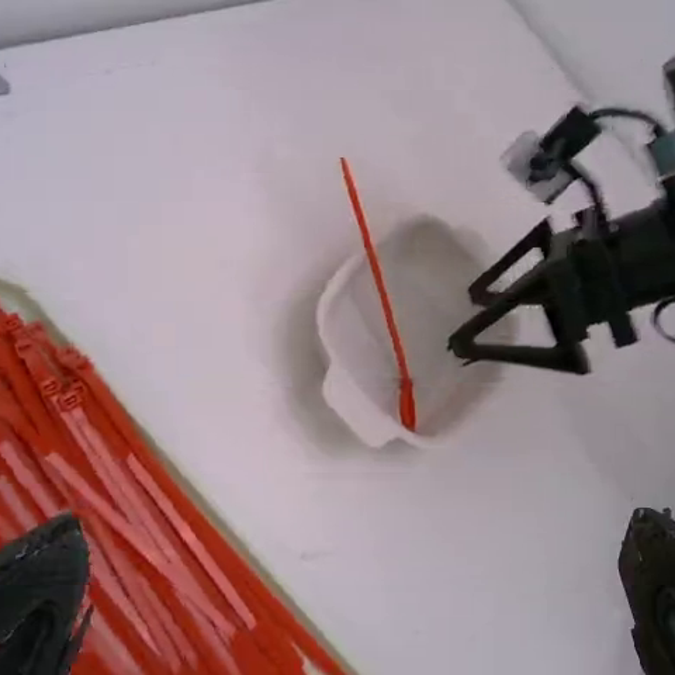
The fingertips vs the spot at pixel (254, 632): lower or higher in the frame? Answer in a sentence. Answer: In the frame, the fingertips appear higher than the spot at pixel (254, 632).
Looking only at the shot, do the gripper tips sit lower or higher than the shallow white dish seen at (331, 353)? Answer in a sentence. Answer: In the shot, the gripper tips appear lower than the shallow white dish seen at (331, 353).
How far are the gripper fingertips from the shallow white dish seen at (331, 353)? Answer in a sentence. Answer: The gap from the gripper tips to the shallow white dish seen at (331, 353) is around 10 in.
